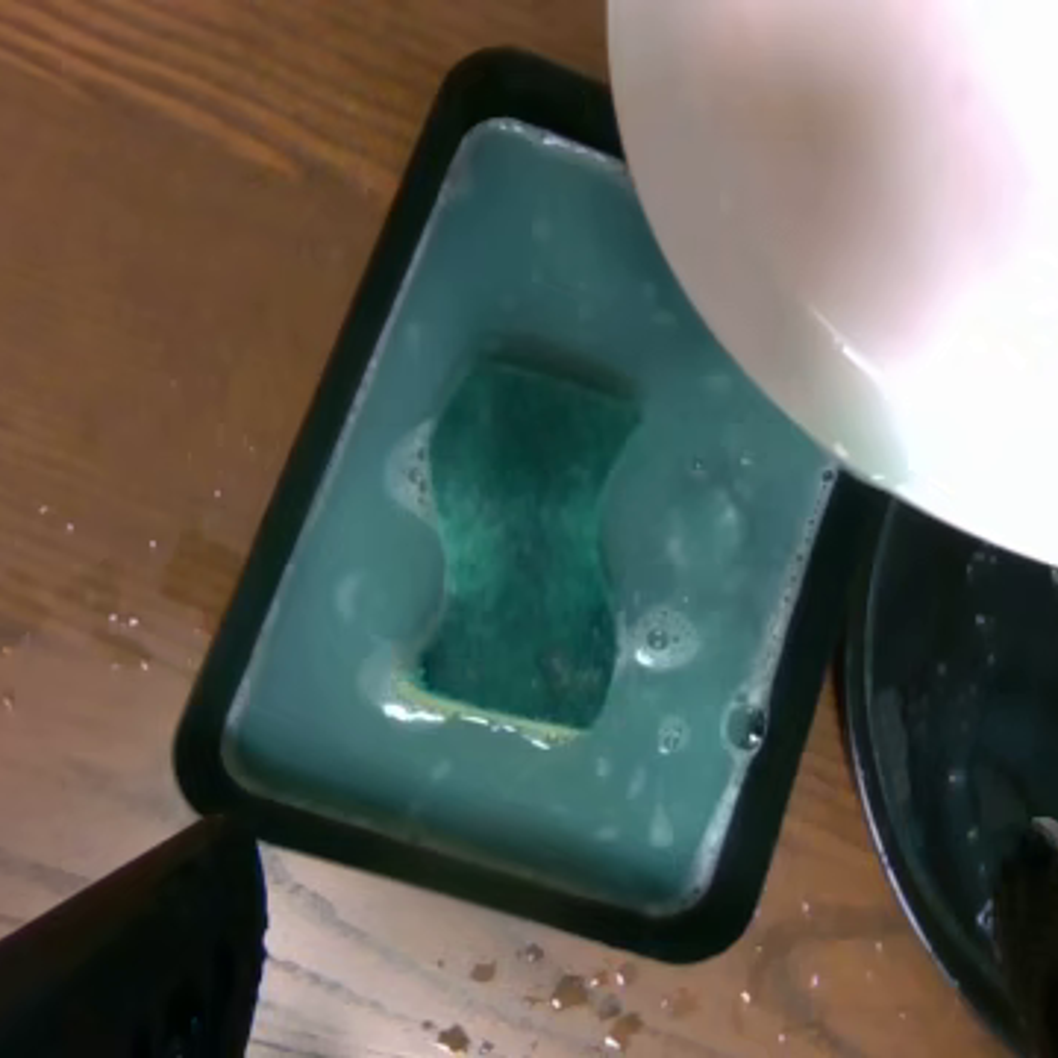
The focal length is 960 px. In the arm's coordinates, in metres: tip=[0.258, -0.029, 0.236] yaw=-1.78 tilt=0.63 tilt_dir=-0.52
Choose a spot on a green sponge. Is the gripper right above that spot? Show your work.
Green sponge: at (527, 551)
Spot straight below the gripper: (482, 721)
Offset right in the picture: about 0.014 m
Offset up in the picture: about 0.059 m
Picture right, in the arm's axes = (cos(yaw), sin(yaw)) = (cos(-1.78), sin(-1.78)) = (-0.208, -0.978)
Picture up, in the arm's axes = (-sin(yaw), cos(yaw)) = (0.978, -0.208)
Move = offset right * picture right + offset up * picture up = 0.014 * (-0.208, -0.978) + 0.059 * (0.978, -0.208) = (0.055, -0.026) m
New position = tip + move = (0.258, -0.029) + (0.055, -0.026) = (0.313, -0.055) m
Distance to move = sqrt(0.055^2 + (-0.026)^2) = 0.061 m
Lined up (within 0.02 m)? 0.061 >= 0.02, so no
